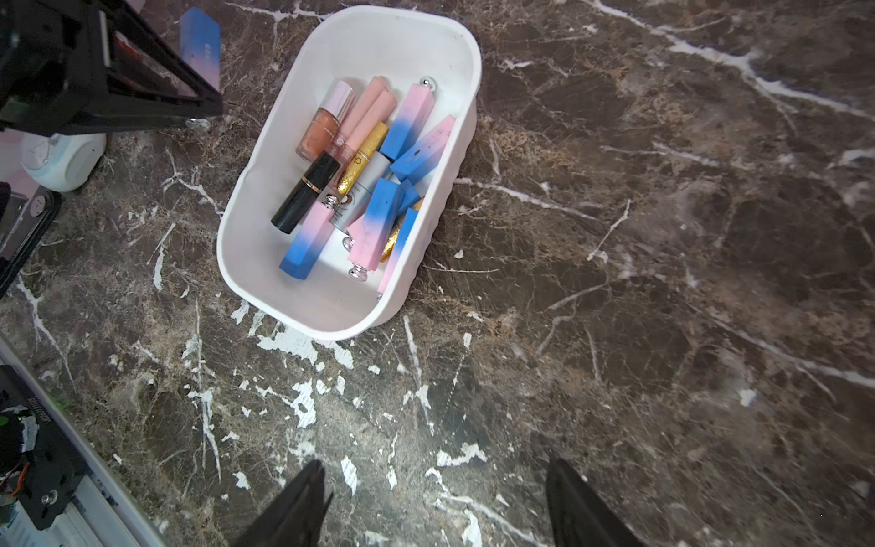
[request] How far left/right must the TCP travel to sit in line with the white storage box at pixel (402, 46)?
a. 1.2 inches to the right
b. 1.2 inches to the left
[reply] b. 1.2 inches to the left
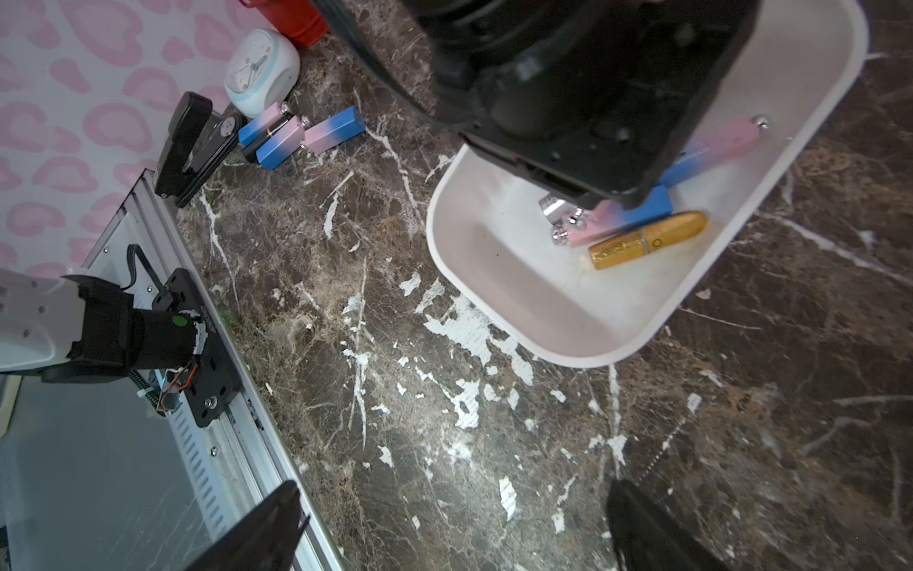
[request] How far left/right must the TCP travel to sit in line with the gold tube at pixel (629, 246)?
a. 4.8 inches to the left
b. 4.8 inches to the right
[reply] b. 4.8 inches to the right
